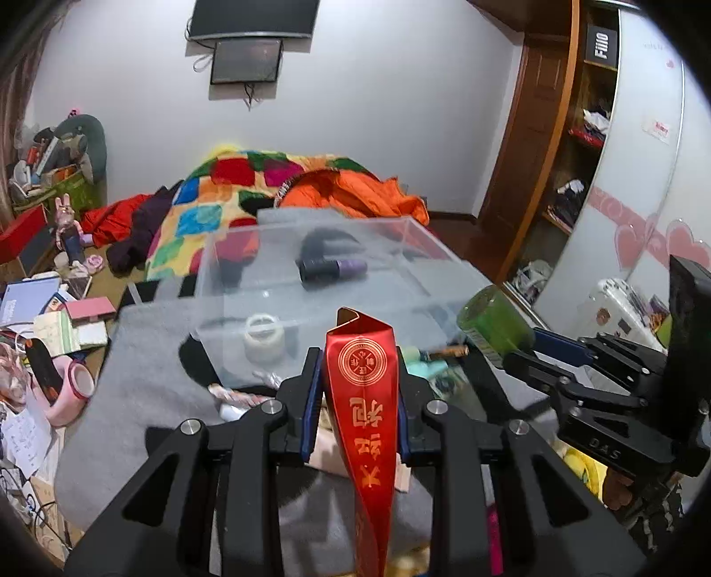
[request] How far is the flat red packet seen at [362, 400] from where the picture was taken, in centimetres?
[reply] 8.9 centimetres
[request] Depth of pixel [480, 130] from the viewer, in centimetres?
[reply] 190.1 centimetres
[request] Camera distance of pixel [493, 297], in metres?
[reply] 0.167 metres
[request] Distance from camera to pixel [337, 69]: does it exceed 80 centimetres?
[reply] yep
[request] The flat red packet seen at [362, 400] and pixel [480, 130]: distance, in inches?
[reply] 99.4 inches
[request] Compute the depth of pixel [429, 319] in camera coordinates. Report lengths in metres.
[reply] 0.238 metres
